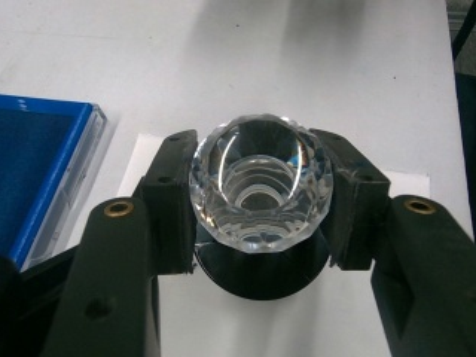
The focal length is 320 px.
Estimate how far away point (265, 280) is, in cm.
10.4
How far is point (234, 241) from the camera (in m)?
0.089
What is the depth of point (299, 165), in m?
0.100
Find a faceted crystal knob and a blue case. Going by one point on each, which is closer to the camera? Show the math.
Faceted crystal knob: pixel (259, 176), depth ~ 10.3 cm
Blue case: pixel (6, 152), depth ~ 16.5 cm
Compare the depths: 10.3 < 16.5
Closer: faceted crystal knob
